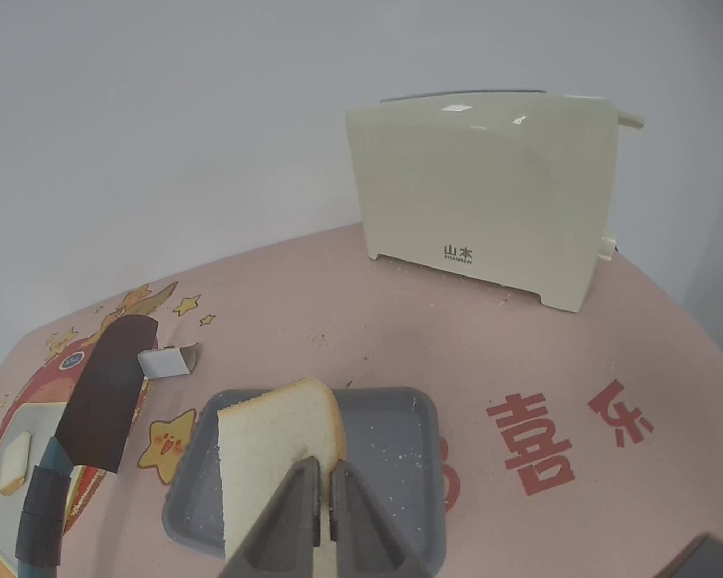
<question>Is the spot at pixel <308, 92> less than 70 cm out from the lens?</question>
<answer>Yes</answer>
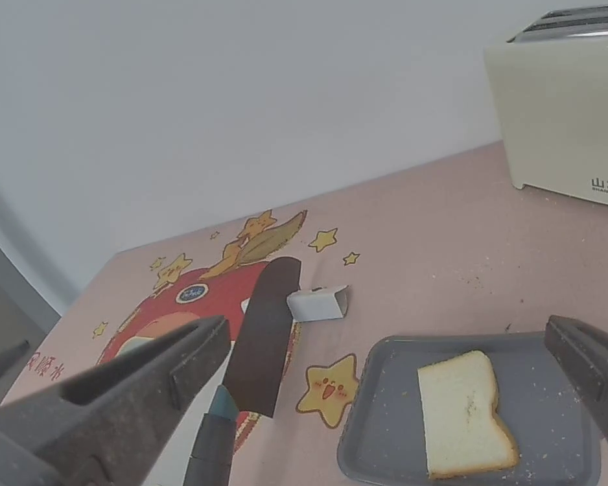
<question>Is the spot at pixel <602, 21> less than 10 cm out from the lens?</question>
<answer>No</answer>
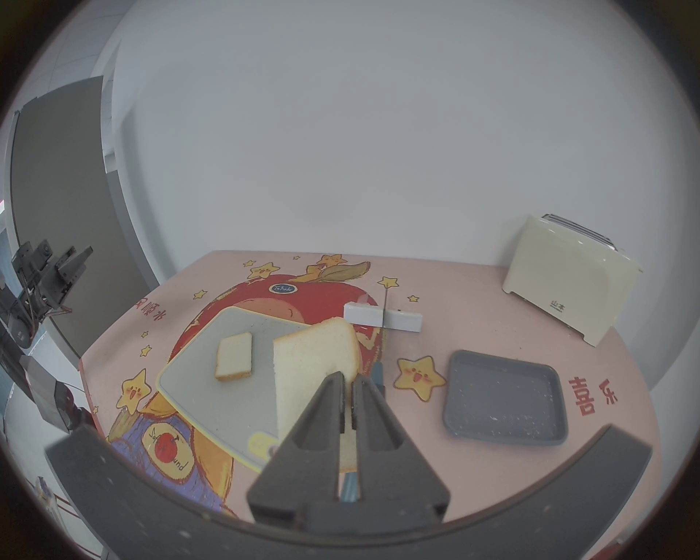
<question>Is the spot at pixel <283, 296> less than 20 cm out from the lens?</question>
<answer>No</answer>
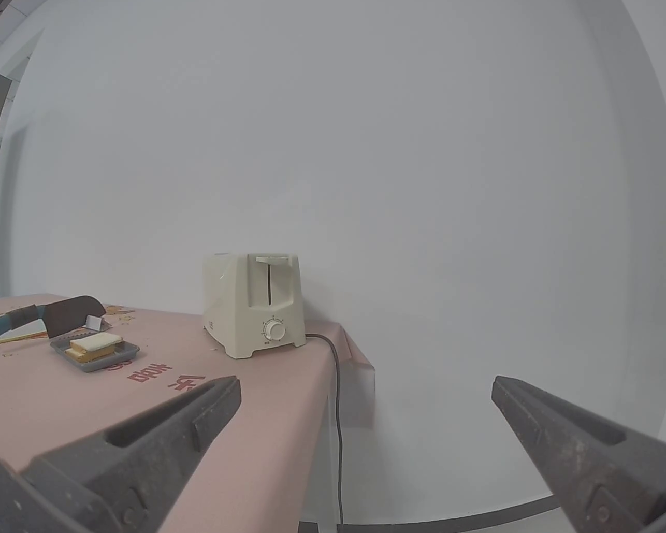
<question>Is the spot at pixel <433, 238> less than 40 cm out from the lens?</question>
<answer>No</answer>
